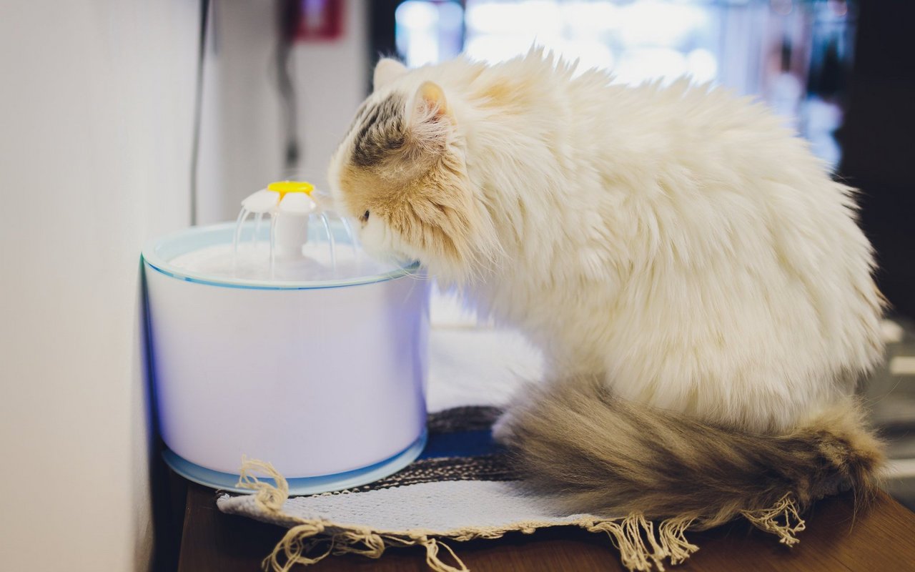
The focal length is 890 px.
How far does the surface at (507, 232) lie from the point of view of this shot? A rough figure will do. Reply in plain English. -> In this image, the depth of the surface at (507, 232) is roughly 0.63 m.
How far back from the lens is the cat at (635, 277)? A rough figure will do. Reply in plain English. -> The cat at (635, 277) appears at a camera distance of 0.63 m.
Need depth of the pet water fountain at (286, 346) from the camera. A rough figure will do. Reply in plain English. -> The distance between the camera and the pet water fountain at (286, 346) comes out to 0.55 m.
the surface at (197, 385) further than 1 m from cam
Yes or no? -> No
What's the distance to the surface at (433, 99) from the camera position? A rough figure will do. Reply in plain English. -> The distance between the lens and the surface at (433, 99) is 0.58 m.
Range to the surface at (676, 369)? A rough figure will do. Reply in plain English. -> The camera depth at the surface at (676, 369) is 0.61 m.
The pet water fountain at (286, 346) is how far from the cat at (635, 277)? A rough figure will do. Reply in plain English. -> The segment joining the cat at (635, 277) and the pet water fountain at (286, 346) has a length of 0.25 m.
